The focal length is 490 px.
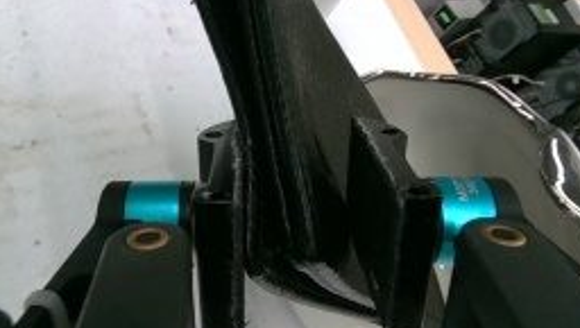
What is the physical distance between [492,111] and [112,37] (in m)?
0.199

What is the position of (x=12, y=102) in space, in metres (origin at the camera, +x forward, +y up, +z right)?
(0.221, 0.028, -0.129)

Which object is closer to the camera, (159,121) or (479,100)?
(479,100)

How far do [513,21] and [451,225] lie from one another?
1.533 m

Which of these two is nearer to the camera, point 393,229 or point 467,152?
point 393,229

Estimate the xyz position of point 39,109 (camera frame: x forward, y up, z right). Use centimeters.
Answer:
(22.6, 2.6, -11.8)

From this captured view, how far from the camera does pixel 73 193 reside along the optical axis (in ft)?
0.701

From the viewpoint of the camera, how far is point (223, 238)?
0.085 m

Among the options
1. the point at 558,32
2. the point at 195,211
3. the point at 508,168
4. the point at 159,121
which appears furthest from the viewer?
the point at 558,32

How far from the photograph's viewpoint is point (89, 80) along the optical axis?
24.8 centimetres

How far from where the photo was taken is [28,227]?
0.197 m

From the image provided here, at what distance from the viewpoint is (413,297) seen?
0.090 metres

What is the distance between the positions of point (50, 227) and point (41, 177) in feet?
0.079

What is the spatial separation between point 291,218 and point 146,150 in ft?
0.552

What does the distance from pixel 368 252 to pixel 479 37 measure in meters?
1.583

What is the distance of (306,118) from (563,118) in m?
1.745

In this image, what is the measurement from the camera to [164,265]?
66 millimetres

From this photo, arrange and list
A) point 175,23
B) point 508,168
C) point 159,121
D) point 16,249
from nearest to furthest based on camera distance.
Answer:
1. point 16,249
2. point 508,168
3. point 159,121
4. point 175,23

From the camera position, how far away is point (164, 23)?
294 millimetres

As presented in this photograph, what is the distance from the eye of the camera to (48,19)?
0.256 m

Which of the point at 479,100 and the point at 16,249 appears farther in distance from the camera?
the point at 479,100

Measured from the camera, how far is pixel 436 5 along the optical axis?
1768mm

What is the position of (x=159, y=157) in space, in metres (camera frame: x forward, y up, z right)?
(0.246, 0.003, -0.066)
